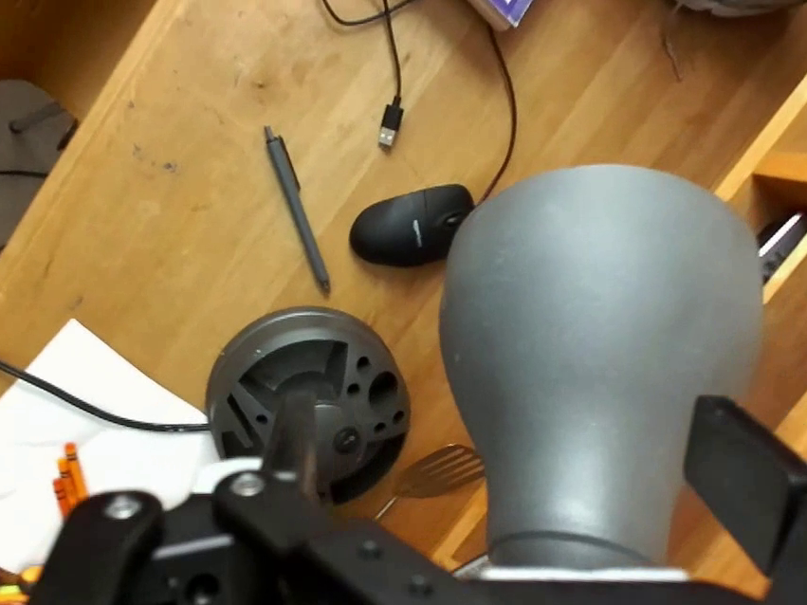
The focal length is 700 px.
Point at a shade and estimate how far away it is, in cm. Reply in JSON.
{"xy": [601, 302], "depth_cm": 22.1}
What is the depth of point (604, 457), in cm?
21.3
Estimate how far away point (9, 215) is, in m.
1.183
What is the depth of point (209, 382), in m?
0.570
